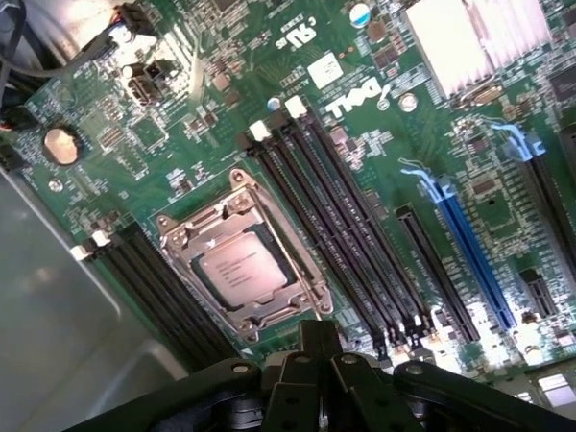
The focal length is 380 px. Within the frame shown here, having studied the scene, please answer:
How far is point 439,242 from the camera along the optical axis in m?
0.201

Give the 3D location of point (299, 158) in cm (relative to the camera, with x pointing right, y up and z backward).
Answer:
(0.6, 2.9, -19.3)

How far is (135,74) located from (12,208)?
0.111 m

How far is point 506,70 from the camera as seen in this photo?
6.56 inches

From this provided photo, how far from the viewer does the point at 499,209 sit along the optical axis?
191 millimetres

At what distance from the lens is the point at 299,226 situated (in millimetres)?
207

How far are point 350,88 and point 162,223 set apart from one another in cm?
13.1

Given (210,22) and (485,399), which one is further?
(210,22)

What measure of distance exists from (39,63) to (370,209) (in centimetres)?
20.4

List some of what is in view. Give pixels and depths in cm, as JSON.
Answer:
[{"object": "cpu cover", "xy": [295, 300], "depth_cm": 22.5}, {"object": "finned heatsink", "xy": [477, 38], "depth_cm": 15.6}]

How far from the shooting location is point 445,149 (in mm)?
183

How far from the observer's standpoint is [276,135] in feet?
0.601

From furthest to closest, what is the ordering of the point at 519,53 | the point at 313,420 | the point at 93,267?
the point at 93,267, the point at 519,53, the point at 313,420

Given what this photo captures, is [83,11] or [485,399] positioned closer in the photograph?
[485,399]

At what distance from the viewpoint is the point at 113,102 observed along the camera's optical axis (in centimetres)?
20.0

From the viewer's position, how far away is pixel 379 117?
182 millimetres

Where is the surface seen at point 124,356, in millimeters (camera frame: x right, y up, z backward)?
(-103, -89, -234)

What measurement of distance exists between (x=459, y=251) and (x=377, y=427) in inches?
5.91
